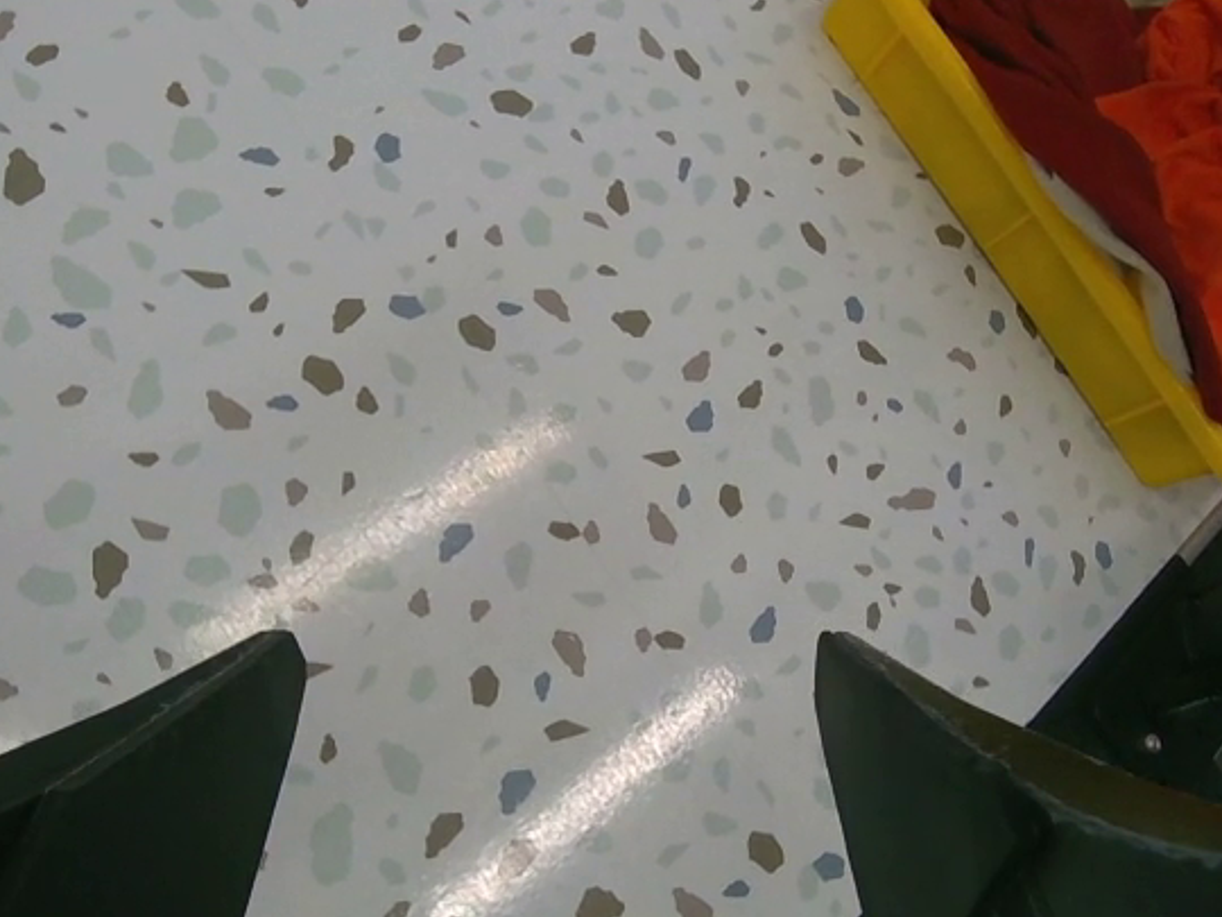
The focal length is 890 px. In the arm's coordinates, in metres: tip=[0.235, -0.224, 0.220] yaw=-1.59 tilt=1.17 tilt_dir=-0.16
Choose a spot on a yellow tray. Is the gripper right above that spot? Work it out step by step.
Yellow tray: at (1069, 286)
Spot straight below the gripper: (405, 726)
Gap right in the picture ≈ 0.340 m
Gap up in the picture ≈ 0.238 m
Picture right, in the arm's axes = (cos(yaw), sin(yaw)) = (cos(-1.59), sin(-1.59)) = (-0.019, -1.000)
Picture up, in the arm's axes = (-sin(yaw), cos(yaw)) = (1.000, -0.019)
Move = gap right · picture right + gap up · picture up = 0.340 · (-0.019, -1.000) + 0.238 · (1.000, -0.019) = (0.232, -0.345) m
New position = tip + move = (0.235, -0.224) + (0.232, -0.345) = (0.467, -0.569) m
Length of the move = √(0.232² + (-0.345)²) = 0.416 m
Lined up (within 0.02 m)? 0.416 ≥ 0.02, so no
